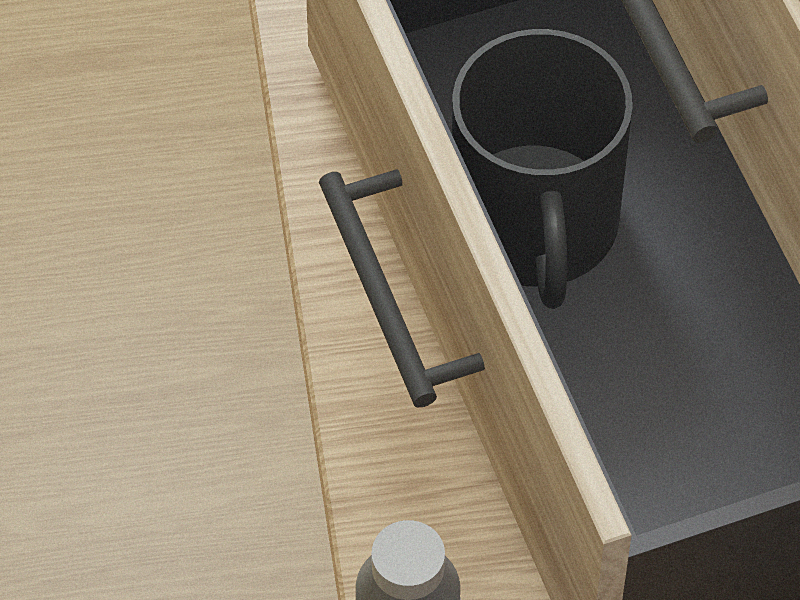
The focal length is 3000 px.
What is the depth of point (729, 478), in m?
1.35
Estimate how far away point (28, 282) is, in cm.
242.7
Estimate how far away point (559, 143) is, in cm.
143.7
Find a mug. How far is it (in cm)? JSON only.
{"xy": [546, 126], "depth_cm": 142.8}
